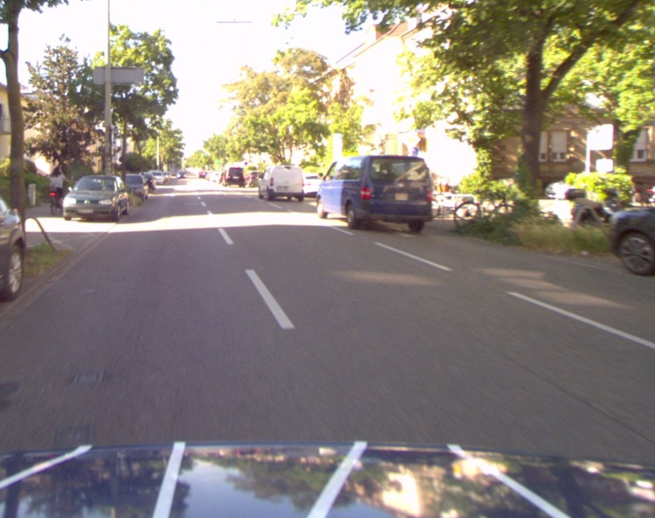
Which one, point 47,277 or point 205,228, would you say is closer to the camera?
point 47,277

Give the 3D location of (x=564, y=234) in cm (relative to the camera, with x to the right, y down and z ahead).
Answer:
(426, -57, 1187)

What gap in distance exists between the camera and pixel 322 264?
29.9 feet

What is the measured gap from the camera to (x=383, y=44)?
48276 mm

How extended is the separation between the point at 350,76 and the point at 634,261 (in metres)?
55.8

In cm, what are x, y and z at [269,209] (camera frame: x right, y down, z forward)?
(-225, -182, 2027)

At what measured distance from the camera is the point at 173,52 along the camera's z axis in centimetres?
2392

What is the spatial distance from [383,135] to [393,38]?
8.34m

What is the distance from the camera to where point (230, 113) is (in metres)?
60.0

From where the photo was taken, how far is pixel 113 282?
7.72 m

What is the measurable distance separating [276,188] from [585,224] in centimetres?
1412

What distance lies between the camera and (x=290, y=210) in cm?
2012

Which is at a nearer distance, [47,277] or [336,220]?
[47,277]

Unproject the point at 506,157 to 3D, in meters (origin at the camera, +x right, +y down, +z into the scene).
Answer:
(9.67, -6.04, 34.11)

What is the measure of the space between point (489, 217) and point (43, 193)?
1895 cm

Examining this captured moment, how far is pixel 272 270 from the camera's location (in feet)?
28.4

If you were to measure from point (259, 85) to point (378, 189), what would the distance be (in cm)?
4436

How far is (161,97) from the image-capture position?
21713 millimetres

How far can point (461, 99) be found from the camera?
3263 cm

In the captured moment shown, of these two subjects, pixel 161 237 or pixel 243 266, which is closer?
pixel 243 266

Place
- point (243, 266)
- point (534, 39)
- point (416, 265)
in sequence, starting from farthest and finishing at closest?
1. point (534, 39)
2. point (416, 265)
3. point (243, 266)

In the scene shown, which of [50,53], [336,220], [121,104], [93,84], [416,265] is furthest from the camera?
[50,53]

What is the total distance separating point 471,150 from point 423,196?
63.5 ft
